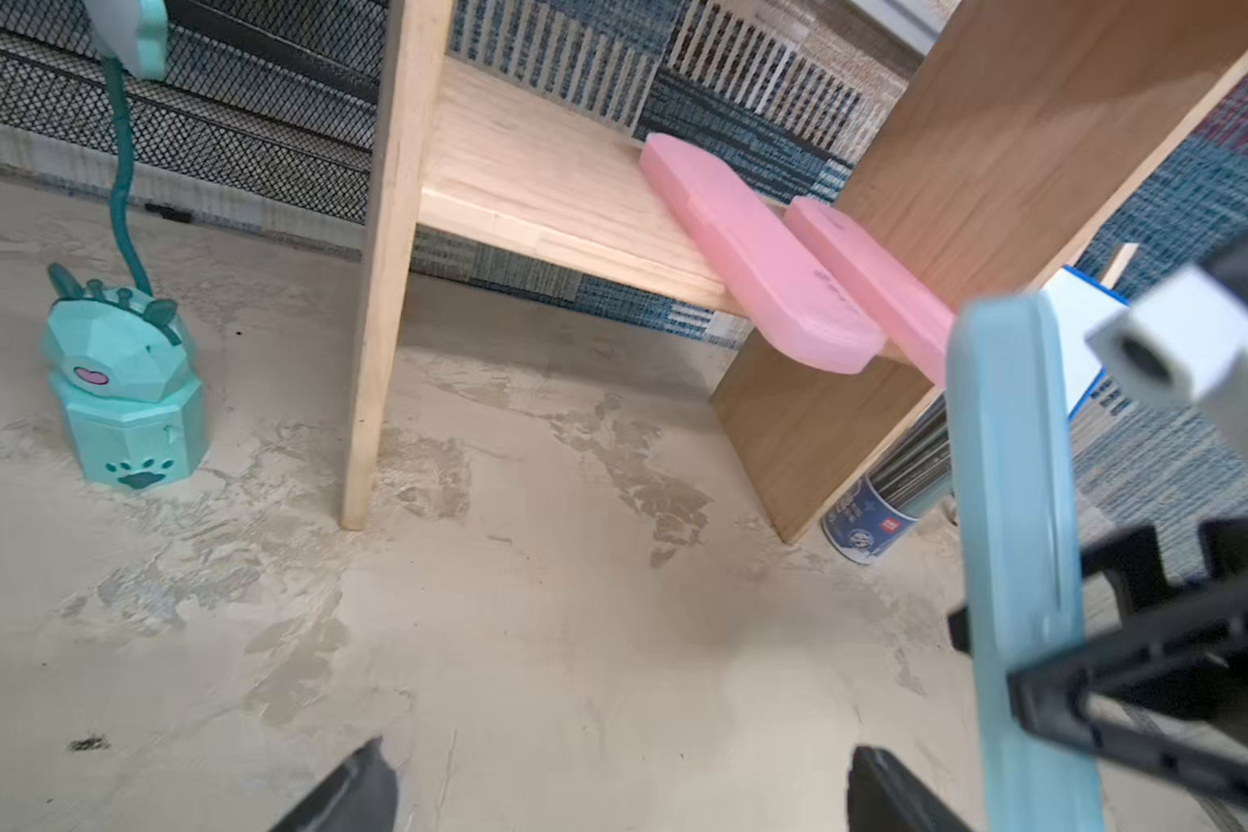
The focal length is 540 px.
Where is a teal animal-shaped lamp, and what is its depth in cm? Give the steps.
Location: (118, 346)
Edge pixels: (106, 289), (145, 487)
Span in the image = √((145 − 106)² + (487 − 289)²) = 202 px
Physical span ≈ 10.0 cm
Distance = focal length × physical span ÷ span in the image = 540 × 10.0 ÷ 202 = 26.7 cm
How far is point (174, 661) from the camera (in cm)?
26.0
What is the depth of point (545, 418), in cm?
49.7
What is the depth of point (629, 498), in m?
0.471
